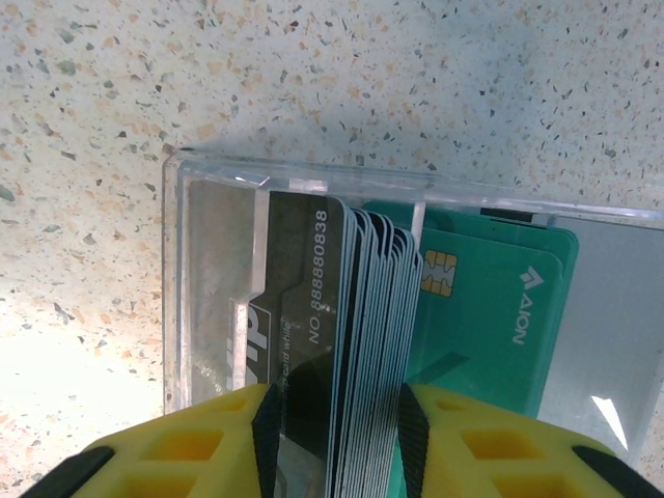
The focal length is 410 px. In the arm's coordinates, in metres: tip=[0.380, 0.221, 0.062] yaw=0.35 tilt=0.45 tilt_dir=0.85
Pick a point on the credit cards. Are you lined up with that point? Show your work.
Credit cards: at (362, 333)
Where the gripper would land: (339, 404)
Offset right in the image ~ 0.002 m
Offset up in the image ~ 0.021 m
Image right, in the arm's axes = (cos(yaw), sin(yaw)) = (cos(0.35), sin(0.35)) = (0.939, 0.343)
Image up, in the arm's axes = (-sin(yaw), cos(yaw)) = (-0.343, 0.939)
Move = offset right * image right + offset up * image up = 0.002 * (0.939, 0.343) + 0.021 * (-0.343, 0.939) = (-0.005, 0.020) m
New position = tip + move = (0.380, 0.221) + (-0.005, 0.020) = (0.375, 0.241) m
Length of the move = sqrt((-0.005)**2 + 0.020**2) = 0.021 m
Lined up (within 0.02 m)? 0.021 >= 0.02, so no
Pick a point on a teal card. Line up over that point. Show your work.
Teal card: at (488, 300)
Where the gripper would land: (339, 404)
Offset right in the image ~ 0.035 m
Offset up in the image ~ 0.022 m
Image right, in the arm's axes = (cos(yaw), sin(yaw)) = (cos(0.35), sin(0.35)) = (0.939, 0.343)
Image up, in the arm's axes = (-sin(yaw), cos(yaw)) = (-0.343, 0.939)
Move = offset right * image right + offset up * image up = 0.035 * (0.939, 0.343) + 0.022 * (-0.343, 0.939) = (0.025, 0.033) m
New position = tip + move = (0.380, 0.221) + (0.025, 0.033) = (0.405, 0.254) m
Length of the move = sqrt(0.025**2 + 0.033**2) = 0.041 m
Lined up before the move (within 0.02 m)? 0.041 >= 0.02, so no
